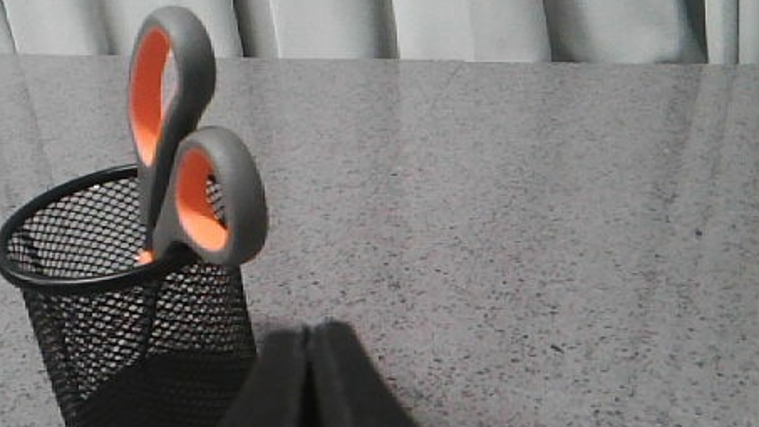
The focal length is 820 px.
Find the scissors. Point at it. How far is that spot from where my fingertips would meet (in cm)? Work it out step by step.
Where the fingertips would meet: pixel (317, 387), depth ≈ 11.7 cm
Scissors: pixel (185, 158), depth ≈ 24.0 cm
Ahead = object depth - fingertip depth = 24.0 - 11.7 = 12.3 cm
Right of the fingertips ≈ -3.8 cm
Down from the fingertips ≈ -3.4 cm
Total distance = sqrt(ahead^2 + right^2 + down^2) = sqrt(12.3^2 + (-3.8)^2 + (-3.4)^2) = 13.3 cm
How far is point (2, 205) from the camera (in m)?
0.548
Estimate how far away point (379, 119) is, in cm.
60.2
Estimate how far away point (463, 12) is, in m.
0.682
